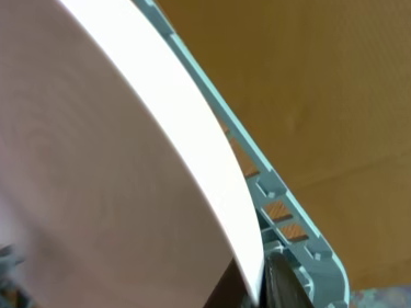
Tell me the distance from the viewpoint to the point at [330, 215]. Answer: 531 millimetres from the camera.
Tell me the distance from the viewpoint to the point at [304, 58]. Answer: 449 millimetres from the camera.
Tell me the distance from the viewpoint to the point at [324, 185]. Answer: 513 millimetres from the camera.
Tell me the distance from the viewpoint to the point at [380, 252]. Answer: 518 millimetres from the camera.
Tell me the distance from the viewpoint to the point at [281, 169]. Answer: 535 millimetres from the camera.
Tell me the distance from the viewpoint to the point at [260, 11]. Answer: 451 millimetres from the camera.
